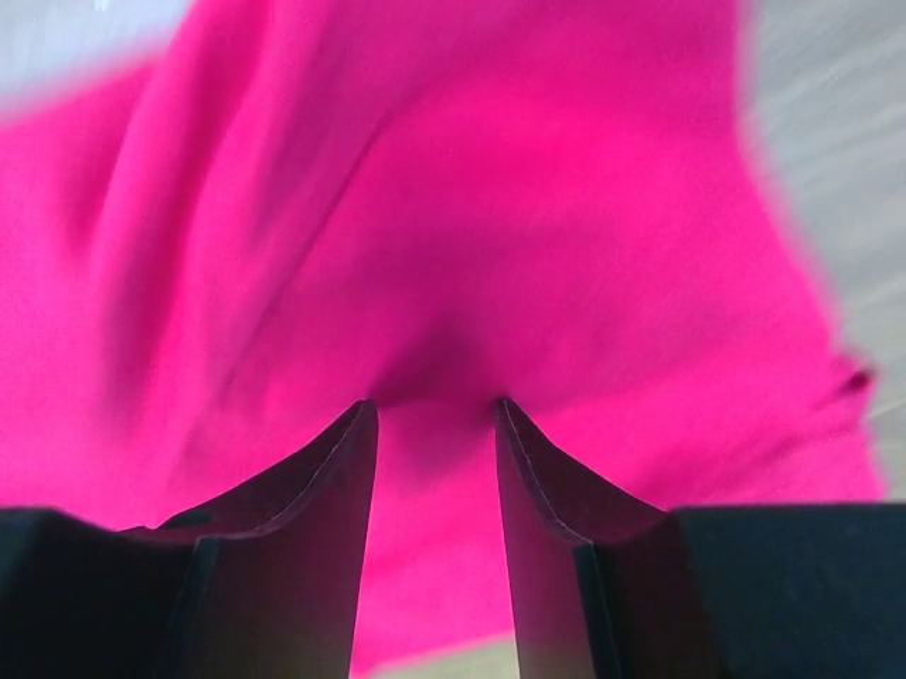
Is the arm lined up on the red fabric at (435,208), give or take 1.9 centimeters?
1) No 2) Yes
1
